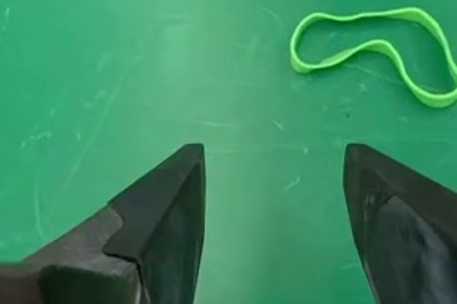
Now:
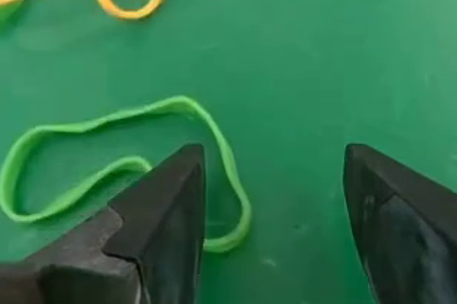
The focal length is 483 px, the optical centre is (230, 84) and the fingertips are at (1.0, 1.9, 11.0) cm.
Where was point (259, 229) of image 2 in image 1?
out of view
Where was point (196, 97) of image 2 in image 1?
[425, 9]
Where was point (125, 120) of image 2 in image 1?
[373, 18]
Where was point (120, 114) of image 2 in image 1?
[372, 13]
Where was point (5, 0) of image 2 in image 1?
out of view
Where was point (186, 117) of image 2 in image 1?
[411, 23]
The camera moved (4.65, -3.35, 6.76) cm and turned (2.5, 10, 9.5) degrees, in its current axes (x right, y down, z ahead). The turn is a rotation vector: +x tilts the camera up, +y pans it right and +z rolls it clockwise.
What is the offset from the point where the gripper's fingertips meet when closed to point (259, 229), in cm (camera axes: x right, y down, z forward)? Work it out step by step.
Same point in image 1: out of view, so can't triangulate
Depth by eye ≈ 11.4 cm
Right of the camera = (x − centre x) × depth / focal length = (259 − 230) × 11.4 / 483 = 0.7 cm
Down from the camera = (y − centre y) × depth / focal length = (229 − 84) × 11.4 / 483 = 3.4 cm
From the fingertips = (right, down, depth) − fingertips = (0.7, 3.4, 11.4) − (1.0, 1.9, 11.0) = (-0.3, 1.5, 0.4) cm
Between the fingers? maybe
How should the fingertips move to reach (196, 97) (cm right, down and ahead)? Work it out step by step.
Same point in image 1: (425, 9)
Lens distortion: small
Corrected for the turn = (425, 9) rotated by (-2.5, -10, -9.5) degrees = (320, 11)
Shift in x = 320 − 196 = 124 px
Pixels from centre = 320 − 230 = 90 px
Depth = (focal length × move right − pixels from centre × move ahead) / shift = (483 × 4.65 − 90 × 6.76) / 124 = (2245.95 − 608.4) / 124 = 1637.55 / 124 = 13.2 cm
Right of the camera = (x − centre x) × depth / focal length = (196 − 230) × 13.2 / 483 = -0.9 cm
Down from the camera = (y − centre y) × depth / focal length = (97 − 84) × 13.2 / 483 = 0.4 cm
From the fingertips = (right, down, depth) − fingertips = (-0.9, 0.4, 13.2) − (1.0, 1.9, 11.0) = (-1.9, -1.5, 2.2) cm
Between the fingers? no
